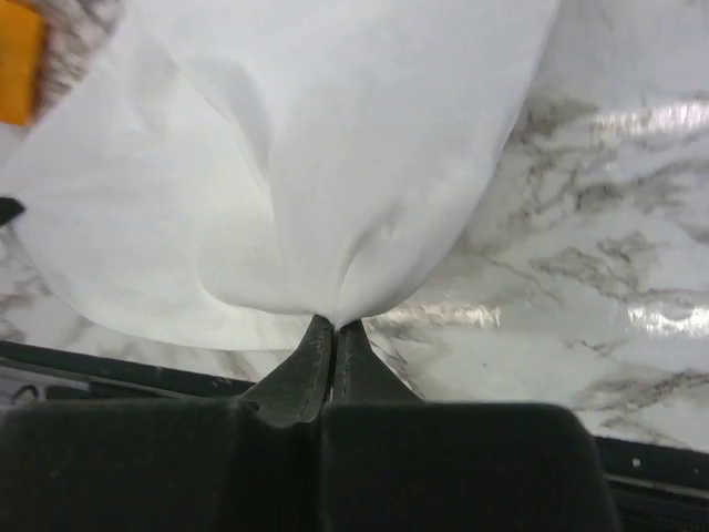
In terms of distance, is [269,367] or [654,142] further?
[269,367]

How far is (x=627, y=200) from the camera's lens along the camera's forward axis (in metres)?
0.254

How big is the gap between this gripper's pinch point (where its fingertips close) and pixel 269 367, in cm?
27.2

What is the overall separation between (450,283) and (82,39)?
454 millimetres

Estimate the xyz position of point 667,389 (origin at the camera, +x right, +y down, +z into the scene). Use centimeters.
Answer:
(18.7, 7.3, 26.0)

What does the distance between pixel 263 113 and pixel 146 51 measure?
6.65 inches

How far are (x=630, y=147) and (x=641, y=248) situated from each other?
0.059 m

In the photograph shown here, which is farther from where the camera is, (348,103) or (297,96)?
(297,96)

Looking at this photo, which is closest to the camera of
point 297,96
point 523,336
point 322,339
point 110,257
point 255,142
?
point 322,339

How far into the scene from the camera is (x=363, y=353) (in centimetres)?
10.6

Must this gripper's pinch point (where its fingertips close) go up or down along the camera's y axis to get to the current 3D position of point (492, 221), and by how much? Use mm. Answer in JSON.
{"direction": "up", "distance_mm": 51}

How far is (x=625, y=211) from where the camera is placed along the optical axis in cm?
25.6

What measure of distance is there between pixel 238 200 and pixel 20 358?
492 millimetres

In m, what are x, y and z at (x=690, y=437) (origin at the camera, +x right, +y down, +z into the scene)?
(0.200, 0.101, 0.258)

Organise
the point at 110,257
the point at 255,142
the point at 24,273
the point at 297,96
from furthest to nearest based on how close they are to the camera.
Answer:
1. the point at 24,273
2. the point at 110,257
3. the point at 255,142
4. the point at 297,96

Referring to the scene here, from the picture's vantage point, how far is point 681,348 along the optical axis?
0.830 feet

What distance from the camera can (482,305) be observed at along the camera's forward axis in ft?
0.993

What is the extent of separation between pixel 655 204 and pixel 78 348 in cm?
61.7

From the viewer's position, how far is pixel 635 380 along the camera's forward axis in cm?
26.7

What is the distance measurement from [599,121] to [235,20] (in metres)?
0.288

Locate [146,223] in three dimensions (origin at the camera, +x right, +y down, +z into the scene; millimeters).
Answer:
(-196, -42, 403)

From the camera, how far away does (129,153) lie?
42.2cm

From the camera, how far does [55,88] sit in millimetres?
481

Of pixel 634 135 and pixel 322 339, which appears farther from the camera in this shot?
pixel 634 135

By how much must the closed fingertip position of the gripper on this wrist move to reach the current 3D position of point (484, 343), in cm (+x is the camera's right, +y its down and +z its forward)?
(9.6, 3.3, 15.7)

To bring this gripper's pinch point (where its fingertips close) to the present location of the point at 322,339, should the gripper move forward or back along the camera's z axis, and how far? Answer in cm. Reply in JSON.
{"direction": "back", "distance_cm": 3.2}

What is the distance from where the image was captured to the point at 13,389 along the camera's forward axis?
0.636m
